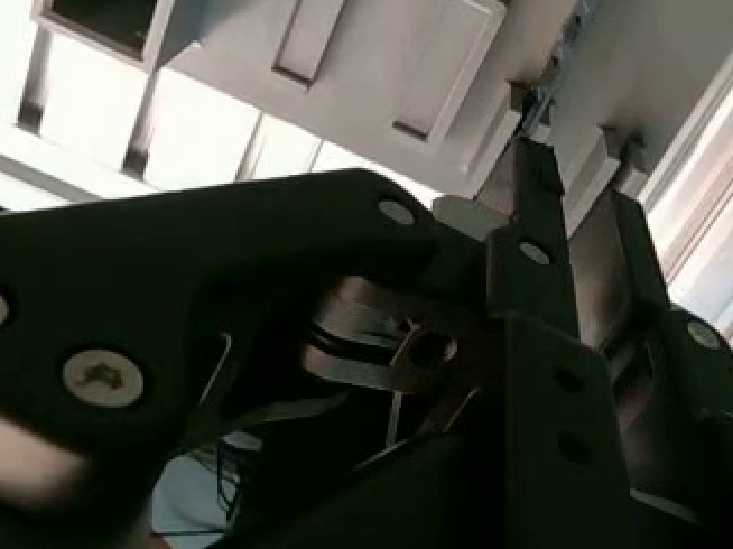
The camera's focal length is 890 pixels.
Point (362, 487) lies at roughly 80 millimeters from the camera.
Looking at point (81, 529) and point (205, 162), the camera sits closer to point (81, 529).
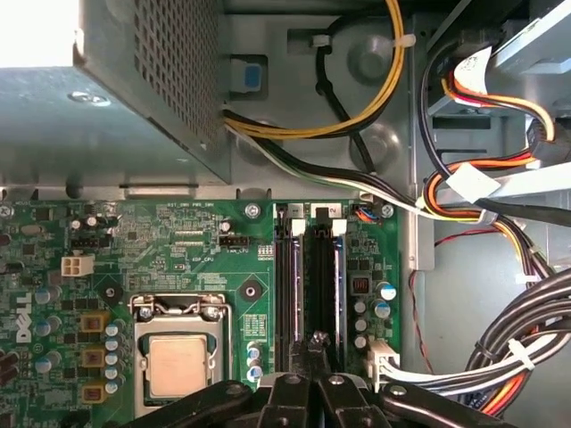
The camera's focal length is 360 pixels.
Point (304, 352) lies at roughly 137 millimeters from the camera.
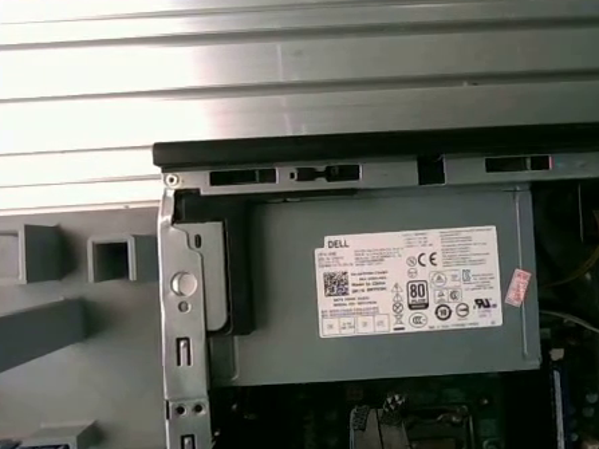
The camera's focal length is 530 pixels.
Point (302, 259) lies at roughly 223 millimeters from the camera.
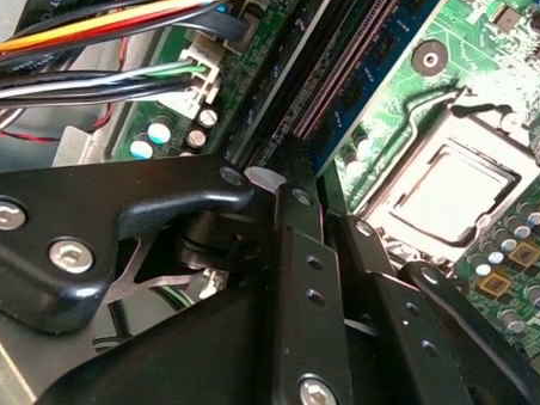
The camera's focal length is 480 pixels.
Point (281, 270) lies at roughly 90 millimeters from the camera.
